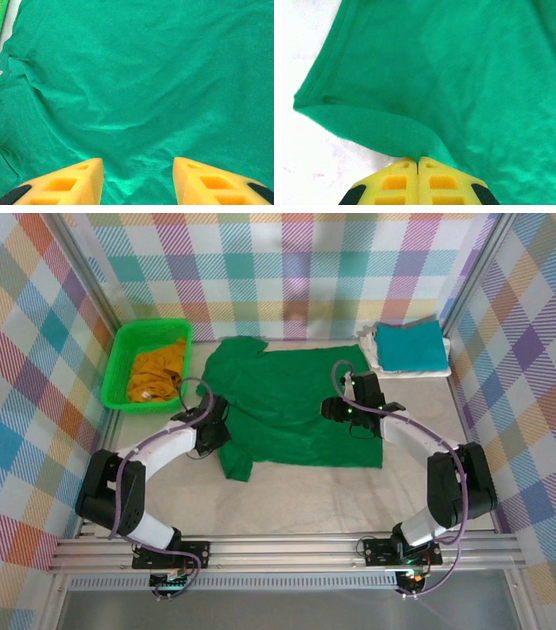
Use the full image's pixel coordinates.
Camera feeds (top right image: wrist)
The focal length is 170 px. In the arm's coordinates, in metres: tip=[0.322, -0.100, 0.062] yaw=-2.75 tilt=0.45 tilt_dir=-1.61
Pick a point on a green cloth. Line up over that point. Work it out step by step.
Green cloth: pixel (423, 147)
Going straight down, the gripper lands at: (414, 159)
Gap right in the image ≈ 0.006 m
Gap up in the image ≈ 0.005 m
Image right, in the arm's axes = (cos(yaw), sin(yaw)) = (cos(-2.75), sin(-2.75)) = (-0.924, -0.382)
Image up, in the arm's axes = (-sin(yaw), cos(yaw)) = (0.382, -0.924)
Move = gap right · image right + gap up · image up = 0.006 · (-0.924, -0.382) + 0.005 · (0.382, -0.924) = (-0.004, -0.007) m
Goal = tip + move = (0.322, -0.100) + (-0.004, -0.007) = (0.318, -0.107) m
Length of the move = √((-0.004)² + (-0.007)²) = 0.008 m
Already lined up (within 0.02 m)? 0.008 < 0.02, so yes
